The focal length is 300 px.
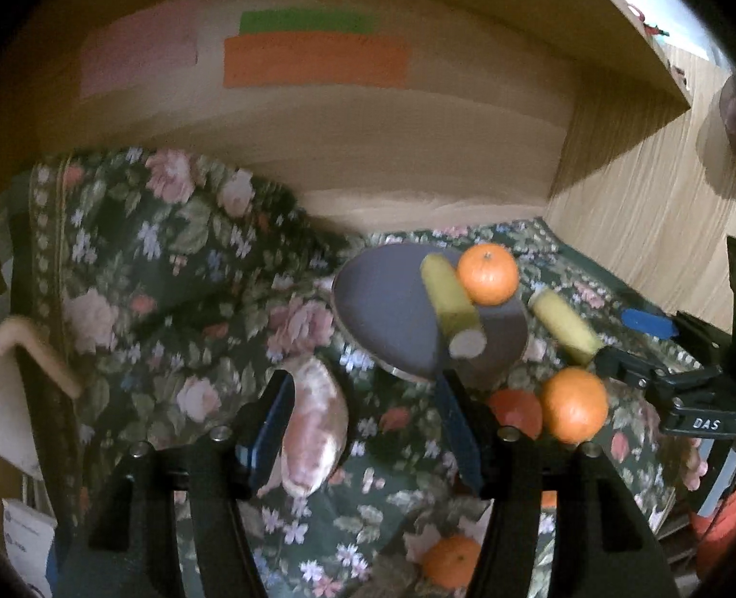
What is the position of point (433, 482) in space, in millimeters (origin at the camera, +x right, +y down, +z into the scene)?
(43, 120, 163)

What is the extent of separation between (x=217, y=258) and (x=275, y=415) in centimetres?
18.5

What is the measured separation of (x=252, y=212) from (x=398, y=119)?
20.3 centimetres

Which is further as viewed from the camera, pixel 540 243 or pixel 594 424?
pixel 540 243

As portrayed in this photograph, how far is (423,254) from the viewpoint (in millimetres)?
333

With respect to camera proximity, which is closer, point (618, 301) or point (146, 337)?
point (146, 337)

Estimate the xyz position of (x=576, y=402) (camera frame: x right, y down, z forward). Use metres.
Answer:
(0.152, 0.075, 0.166)

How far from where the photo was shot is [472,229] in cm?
43.4

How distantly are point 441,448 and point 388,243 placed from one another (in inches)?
9.05

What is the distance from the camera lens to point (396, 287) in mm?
299

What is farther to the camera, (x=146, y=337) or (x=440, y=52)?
(x=440, y=52)

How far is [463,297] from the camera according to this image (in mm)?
249

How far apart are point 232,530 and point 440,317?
22.4 cm

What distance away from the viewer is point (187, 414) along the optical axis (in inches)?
6.93

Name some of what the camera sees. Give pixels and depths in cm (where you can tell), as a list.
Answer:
- pale curved handle [34, 346]
- plate [390, 303]: 28.1 cm
- sweet potato [313, 423]: 17.2 cm
- large orange [575, 405]: 16.5 cm

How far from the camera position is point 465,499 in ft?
0.503

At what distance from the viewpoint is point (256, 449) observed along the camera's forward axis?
0.069m

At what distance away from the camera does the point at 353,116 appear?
291 millimetres
